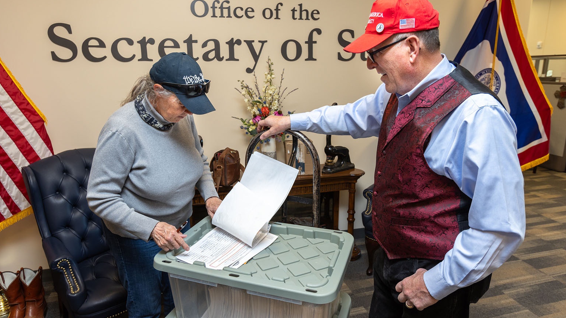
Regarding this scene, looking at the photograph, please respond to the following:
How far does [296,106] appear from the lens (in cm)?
297

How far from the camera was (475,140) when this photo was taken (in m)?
0.91

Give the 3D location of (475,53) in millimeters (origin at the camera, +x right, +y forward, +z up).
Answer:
(1606, 3086, 881)

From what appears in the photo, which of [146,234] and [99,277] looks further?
[99,277]

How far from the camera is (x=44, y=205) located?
6.99 feet

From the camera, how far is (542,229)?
359cm

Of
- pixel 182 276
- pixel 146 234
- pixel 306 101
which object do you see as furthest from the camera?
pixel 306 101

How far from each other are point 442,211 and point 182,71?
3.10 feet

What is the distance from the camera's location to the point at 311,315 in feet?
3.19

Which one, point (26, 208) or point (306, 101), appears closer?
point (26, 208)

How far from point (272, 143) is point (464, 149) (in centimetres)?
186

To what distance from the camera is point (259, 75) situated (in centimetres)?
282

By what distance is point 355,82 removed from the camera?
3.06 m

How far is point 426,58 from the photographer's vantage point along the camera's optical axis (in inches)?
41.5

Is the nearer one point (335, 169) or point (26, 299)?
point (26, 299)

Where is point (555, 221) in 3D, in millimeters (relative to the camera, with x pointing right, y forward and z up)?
(2757, 3753, -631)

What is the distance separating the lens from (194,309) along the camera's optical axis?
3.77 ft

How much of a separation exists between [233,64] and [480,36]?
2036mm

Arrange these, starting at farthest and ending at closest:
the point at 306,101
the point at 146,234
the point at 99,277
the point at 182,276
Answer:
the point at 306,101 > the point at 99,277 > the point at 146,234 > the point at 182,276

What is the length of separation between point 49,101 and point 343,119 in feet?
6.76

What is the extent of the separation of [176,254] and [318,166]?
0.55 meters

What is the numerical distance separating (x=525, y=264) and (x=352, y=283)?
57.2 inches

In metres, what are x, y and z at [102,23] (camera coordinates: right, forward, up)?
(-1.19, 2.44, 0.89)
